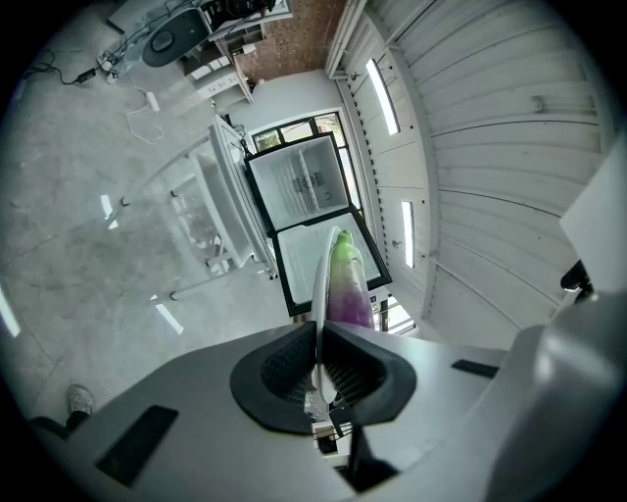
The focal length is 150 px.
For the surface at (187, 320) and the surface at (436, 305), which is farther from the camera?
the surface at (436, 305)
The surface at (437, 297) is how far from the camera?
2.36 meters
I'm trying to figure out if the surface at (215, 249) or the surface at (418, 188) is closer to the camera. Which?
the surface at (215, 249)
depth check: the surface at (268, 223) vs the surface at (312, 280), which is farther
the surface at (268, 223)
